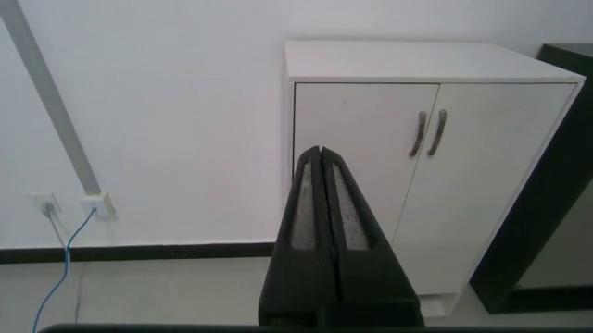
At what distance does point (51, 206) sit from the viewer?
30.13 inches

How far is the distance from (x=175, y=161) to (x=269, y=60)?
321 millimetres

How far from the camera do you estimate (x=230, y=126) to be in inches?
26.37

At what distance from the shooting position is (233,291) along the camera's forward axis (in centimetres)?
82.8

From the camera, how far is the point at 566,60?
1.864ft

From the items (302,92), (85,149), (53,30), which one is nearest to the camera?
(302,92)

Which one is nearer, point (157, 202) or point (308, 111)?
point (308, 111)

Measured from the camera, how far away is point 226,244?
0.866 m

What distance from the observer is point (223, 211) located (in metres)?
0.807

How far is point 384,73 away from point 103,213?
74.2 cm

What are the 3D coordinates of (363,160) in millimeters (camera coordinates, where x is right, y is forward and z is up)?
(103, 470, 16)

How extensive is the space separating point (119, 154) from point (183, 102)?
20.5cm

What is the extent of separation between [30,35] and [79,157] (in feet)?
0.827

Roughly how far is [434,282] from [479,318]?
247 millimetres

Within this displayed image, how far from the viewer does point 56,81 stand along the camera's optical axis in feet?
1.945

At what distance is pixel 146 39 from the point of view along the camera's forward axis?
56.2 centimetres

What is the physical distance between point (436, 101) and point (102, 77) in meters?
0.605

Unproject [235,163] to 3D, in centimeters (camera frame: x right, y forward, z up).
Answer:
(-14.3, 72.4, 1.8)

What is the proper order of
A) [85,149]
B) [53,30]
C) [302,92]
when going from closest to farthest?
[302,92] < [53,30] < [85,149]

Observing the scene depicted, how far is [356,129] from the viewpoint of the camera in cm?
43.7

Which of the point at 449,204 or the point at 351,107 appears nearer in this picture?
the point at 351,107

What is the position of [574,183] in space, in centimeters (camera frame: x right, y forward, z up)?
(50.5, 55.3, -2.3)

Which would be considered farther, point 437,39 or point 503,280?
point 503,280
